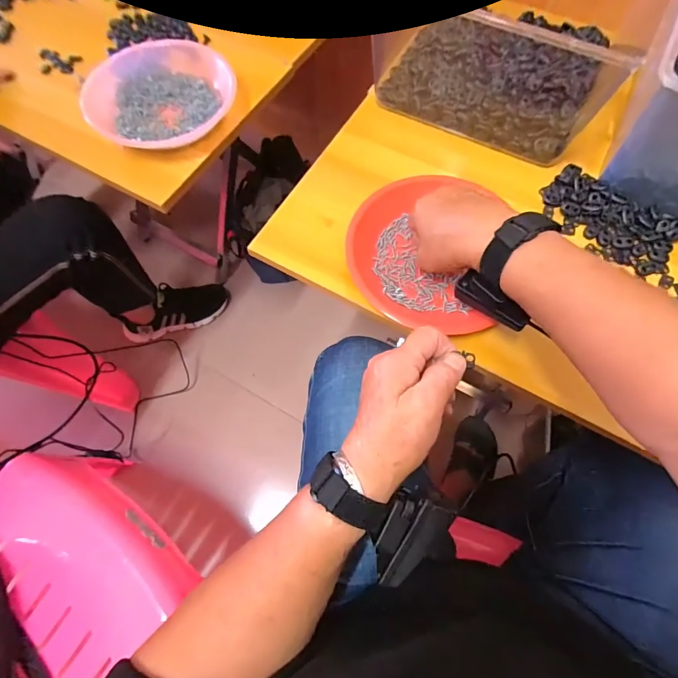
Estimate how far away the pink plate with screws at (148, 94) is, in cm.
50.8
